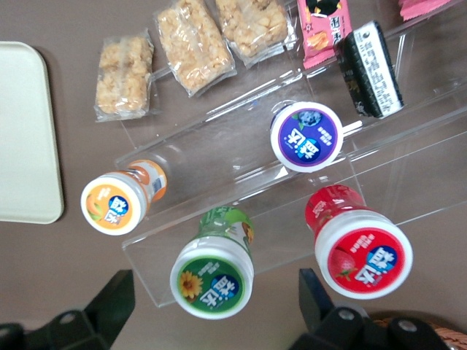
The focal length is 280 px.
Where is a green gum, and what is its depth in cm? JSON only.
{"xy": [213, 272], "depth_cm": 18.2}
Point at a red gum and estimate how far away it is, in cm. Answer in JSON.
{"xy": [357, 244], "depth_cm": 16.8}
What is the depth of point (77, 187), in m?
0.435
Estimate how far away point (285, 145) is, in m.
0.220
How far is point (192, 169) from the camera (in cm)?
40.9
